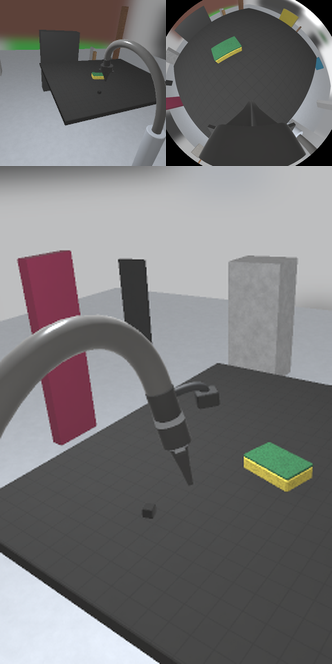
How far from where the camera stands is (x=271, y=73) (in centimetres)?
21.6

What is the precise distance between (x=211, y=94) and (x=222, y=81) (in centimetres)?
7.6

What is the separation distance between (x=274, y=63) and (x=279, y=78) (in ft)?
0.203

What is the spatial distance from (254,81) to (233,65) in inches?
3.91

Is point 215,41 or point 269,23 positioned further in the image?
point 269,23

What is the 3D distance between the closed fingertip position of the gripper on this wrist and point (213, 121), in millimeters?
221

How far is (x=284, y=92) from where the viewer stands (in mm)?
212

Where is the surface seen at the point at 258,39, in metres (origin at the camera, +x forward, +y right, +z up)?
(0.228, 0.045, 0.212)

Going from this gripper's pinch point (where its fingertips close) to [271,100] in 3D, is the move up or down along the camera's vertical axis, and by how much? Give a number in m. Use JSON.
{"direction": "down", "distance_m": 0.020}

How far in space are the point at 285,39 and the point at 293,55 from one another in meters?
0.119

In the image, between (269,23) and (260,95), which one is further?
(269,23)

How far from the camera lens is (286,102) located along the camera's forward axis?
20.9 cm

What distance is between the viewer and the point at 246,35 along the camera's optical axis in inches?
8.98

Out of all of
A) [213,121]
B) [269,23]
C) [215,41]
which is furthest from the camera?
[269,23]

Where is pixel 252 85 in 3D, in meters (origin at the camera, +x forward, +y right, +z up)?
(0.210, 0.011, -0.009)

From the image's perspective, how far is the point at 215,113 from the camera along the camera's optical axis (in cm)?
19.8

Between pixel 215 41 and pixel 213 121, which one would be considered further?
pixel 215 41

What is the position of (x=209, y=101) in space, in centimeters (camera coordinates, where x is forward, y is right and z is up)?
(20.1, -16.4, -7.6)

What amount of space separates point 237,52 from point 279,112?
0.306 m

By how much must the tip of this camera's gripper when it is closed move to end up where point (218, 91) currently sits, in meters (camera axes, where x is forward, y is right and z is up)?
(0.068, -0.125, 0.014)

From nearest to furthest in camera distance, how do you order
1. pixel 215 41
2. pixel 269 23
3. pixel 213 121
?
pixel 213 121 → pixel 215 41 → pixel 269 23

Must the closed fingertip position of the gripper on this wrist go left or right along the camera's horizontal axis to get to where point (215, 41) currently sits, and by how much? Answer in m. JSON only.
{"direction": "left", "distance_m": 0.180}

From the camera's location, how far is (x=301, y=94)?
0.213 m

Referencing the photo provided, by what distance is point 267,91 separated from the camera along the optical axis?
0.690 ft

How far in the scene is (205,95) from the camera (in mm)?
202

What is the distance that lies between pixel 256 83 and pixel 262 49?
0.494 ft

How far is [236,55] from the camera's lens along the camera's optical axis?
0.218 m
